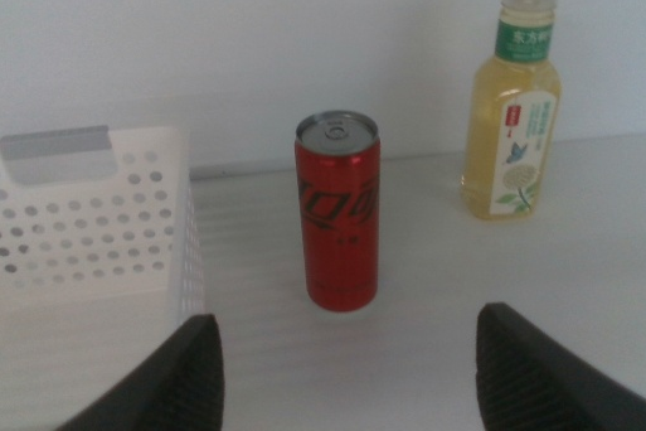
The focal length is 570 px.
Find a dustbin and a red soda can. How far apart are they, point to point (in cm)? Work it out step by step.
Dustbin: at (82, 217), depth ≈ 41.0 cm
Red soda can: at (338, 213), depth ≈ 35.9 cm
Gap across the image ≈ 18.3 cm
Depth gap = 41.0 - 35.9 = 5.1 cm
Distance = √(gap across the image² + depth gap²) = √(18.3² + 5.1²) = 19.0 cm
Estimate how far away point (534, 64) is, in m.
0.426
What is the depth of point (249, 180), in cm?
57.5
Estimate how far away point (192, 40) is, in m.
0.496
